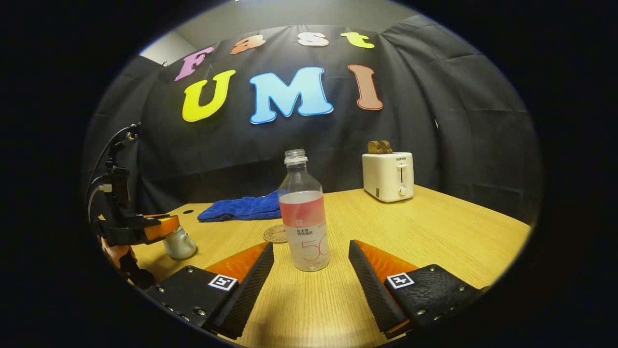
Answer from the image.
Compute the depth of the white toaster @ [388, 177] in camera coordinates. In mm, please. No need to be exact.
396
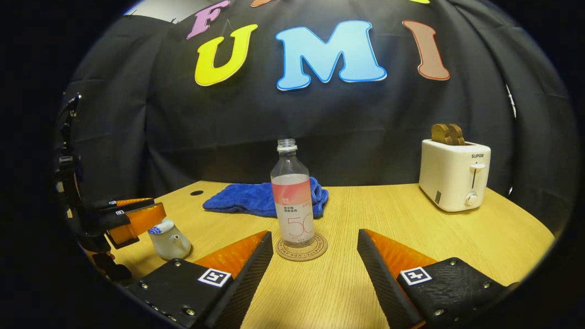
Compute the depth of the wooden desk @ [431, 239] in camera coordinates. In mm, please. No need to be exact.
203
